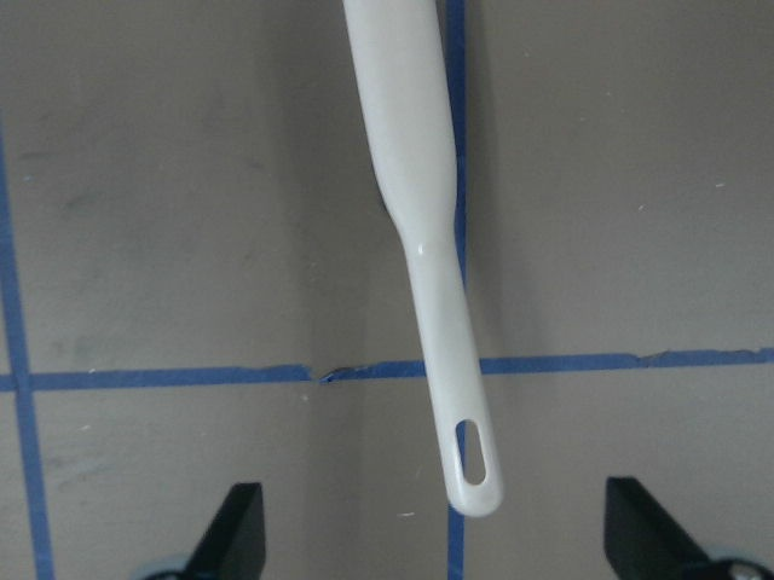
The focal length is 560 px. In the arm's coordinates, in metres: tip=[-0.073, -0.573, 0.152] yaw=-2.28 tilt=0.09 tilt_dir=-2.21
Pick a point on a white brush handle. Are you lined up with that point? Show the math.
White brush handle: at (393, 33)
Where the gripper would land: (387, 369)
Error right in the picture: about -0.001 m
Error up in the picture: about 0.161 m
Picture right, in the arm's axes = (cos(yaw), sin(yaw)) = (cos(-2.28), sin(-2.28)) = (-0.651, -0.759)
Picture up, in the arm's axes = (-sin(yaw), cos(yaw)) = (0.759, -0.651)
Move = error right * picture right + error up * picture up = -0.001 * (-0.651, -0.759) + 0.161 * (0.759, -0.651) = (0.123, -0.104) m
Target = tip + move = (-0.073, -0.573) + (0.123, -0.104) = (0.050, -0.677) m
Length of the move = sqrt(0.123^2 + (-0.104)^2) = 0.161 m
Lined up (within 0.02 m)? 0.161 >= 0.02, so no
